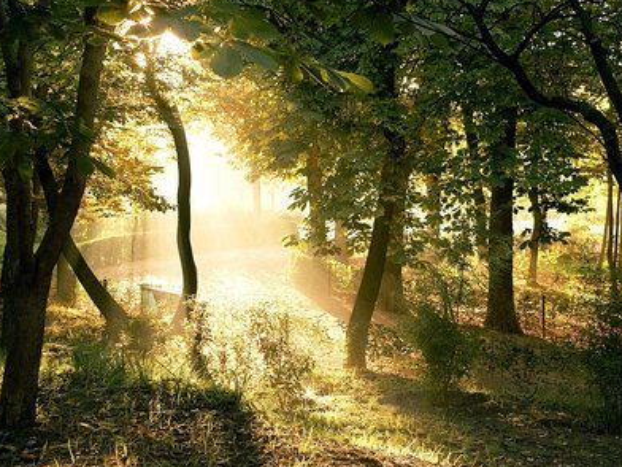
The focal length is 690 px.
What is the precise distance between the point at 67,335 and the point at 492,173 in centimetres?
808

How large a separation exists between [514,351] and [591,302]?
7.14 ft

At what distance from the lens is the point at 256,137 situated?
14.8 m

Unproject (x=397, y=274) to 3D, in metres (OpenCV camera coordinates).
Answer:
(2.36, 1.10, 18.56)

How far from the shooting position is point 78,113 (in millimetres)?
4965

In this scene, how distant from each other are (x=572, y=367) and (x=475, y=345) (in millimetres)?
3279

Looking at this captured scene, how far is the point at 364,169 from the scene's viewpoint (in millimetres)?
10910

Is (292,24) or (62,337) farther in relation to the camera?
(62,337)

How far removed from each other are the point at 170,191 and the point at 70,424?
4234 cm

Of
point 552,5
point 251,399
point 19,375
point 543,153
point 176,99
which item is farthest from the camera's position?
point 176,99

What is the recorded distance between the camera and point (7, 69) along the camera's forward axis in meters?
5.07

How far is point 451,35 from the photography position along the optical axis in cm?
212

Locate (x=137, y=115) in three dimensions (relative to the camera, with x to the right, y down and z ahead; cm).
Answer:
(-331, -228, 1363)

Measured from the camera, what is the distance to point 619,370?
774cm

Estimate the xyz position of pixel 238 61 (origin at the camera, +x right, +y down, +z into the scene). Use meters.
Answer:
(-0.18, -0.43, 1.74)

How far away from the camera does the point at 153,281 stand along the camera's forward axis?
2296 cm

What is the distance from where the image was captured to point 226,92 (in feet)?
54.6

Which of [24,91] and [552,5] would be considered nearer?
[24,91]

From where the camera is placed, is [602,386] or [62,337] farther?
[62,337]

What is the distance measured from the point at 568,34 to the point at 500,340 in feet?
27.1

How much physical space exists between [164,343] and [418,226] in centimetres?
489

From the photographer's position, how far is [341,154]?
11592 mm

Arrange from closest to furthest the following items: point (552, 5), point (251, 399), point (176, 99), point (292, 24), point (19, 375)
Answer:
point (292, 24), point (19, 375), point (251, 399), point (552, 5), point (176, 99)
